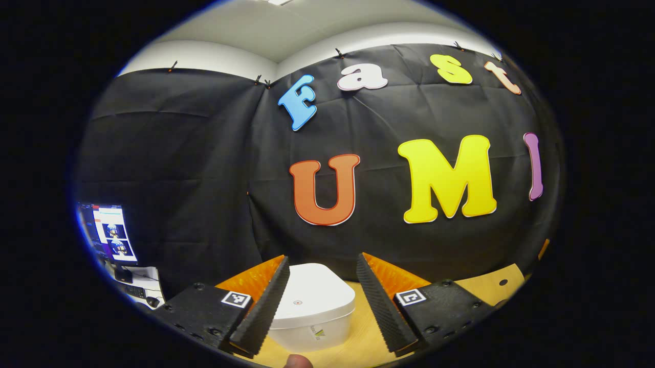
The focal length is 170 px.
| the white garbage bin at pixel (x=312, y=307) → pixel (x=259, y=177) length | 673 mm |
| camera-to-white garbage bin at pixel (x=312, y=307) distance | 202 mm |
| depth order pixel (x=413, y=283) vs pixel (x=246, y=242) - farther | pixel (x=246, y=242) |
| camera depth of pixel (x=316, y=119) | 653 mm |
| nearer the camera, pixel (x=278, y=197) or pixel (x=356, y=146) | pixel (x=356, y=146) |
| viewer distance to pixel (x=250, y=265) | 714 mm |
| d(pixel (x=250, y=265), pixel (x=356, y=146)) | 823 mm |
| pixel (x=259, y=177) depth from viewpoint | 734 mm |
